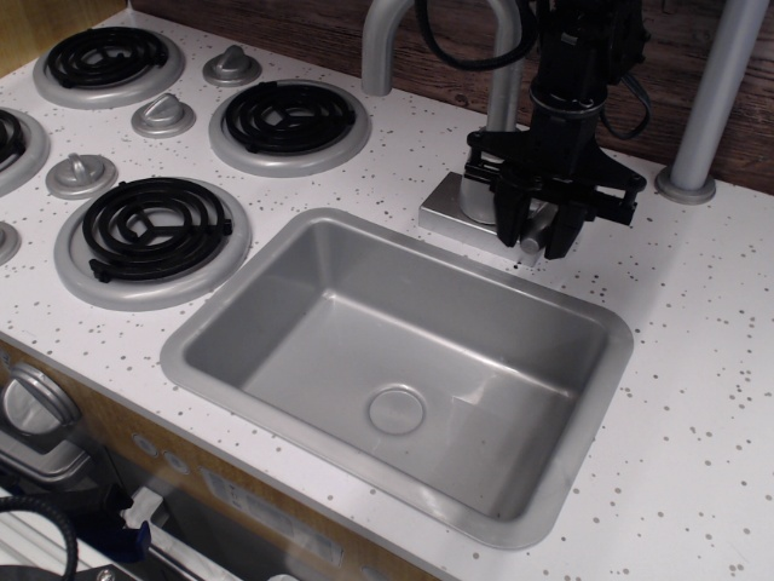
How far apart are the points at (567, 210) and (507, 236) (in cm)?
4.8
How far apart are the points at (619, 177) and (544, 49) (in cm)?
8.6
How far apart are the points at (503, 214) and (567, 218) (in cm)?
4.0
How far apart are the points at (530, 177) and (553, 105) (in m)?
0.066
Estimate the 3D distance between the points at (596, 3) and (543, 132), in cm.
8.5
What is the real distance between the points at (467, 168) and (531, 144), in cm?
5.1
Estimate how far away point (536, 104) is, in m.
0.382
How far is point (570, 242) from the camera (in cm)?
43.7
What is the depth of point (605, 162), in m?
0.416
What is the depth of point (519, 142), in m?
0.428
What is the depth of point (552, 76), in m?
0.375
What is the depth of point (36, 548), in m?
0.258
